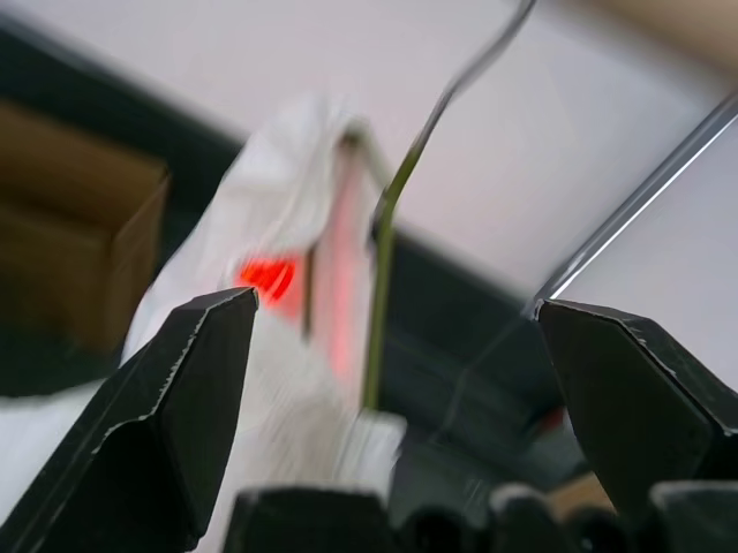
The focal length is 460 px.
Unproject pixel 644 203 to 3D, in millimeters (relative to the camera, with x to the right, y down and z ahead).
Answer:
(372, -95, 603)

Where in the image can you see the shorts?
(254, 196)

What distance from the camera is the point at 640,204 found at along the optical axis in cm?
60.5

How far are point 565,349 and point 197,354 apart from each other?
70 mm

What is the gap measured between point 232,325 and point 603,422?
69 millimetres

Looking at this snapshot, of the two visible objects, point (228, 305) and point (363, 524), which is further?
point (228, 305)

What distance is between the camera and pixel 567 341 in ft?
0.30

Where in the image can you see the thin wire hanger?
[403,174]

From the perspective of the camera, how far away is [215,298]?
8.8 centimetres

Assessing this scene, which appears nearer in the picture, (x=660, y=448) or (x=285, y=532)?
(x=285, y=532)

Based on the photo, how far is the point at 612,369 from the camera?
0.08 meters

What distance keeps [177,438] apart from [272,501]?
0.02 m

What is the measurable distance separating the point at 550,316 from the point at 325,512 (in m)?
0.07

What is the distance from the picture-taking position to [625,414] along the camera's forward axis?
73 millimetres

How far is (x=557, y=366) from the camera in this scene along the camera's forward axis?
95 millimetres

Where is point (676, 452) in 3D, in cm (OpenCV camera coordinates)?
(4.4, 2.5, 6.3)

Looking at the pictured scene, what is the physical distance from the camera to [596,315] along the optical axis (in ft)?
0.27

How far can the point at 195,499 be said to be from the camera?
0.07 meters
